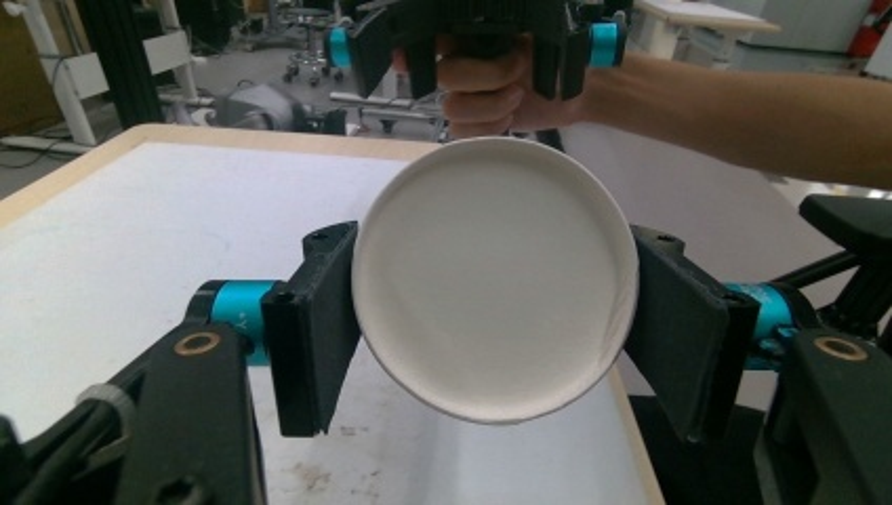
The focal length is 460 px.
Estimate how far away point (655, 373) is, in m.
0.08
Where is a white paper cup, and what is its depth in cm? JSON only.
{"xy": [497, 257], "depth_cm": 8.7}
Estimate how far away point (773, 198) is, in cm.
215.6
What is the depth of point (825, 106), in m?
0.31
